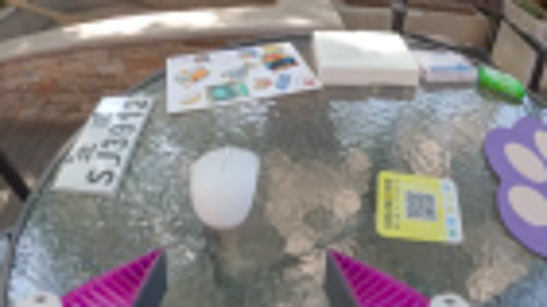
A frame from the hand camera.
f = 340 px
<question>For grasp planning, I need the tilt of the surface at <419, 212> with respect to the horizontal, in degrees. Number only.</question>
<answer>0</answer>
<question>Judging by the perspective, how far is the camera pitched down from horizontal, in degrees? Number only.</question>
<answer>44</answer>
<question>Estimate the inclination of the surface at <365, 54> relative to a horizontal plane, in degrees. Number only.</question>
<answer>1</answer>
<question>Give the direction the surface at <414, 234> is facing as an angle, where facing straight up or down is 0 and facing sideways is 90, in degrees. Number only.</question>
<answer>0</answer>
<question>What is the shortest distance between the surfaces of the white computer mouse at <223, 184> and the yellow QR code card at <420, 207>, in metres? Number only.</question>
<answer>0.118</answer>
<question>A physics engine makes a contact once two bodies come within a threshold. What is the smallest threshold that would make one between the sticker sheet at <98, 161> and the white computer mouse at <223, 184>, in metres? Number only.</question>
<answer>0.086</answer>
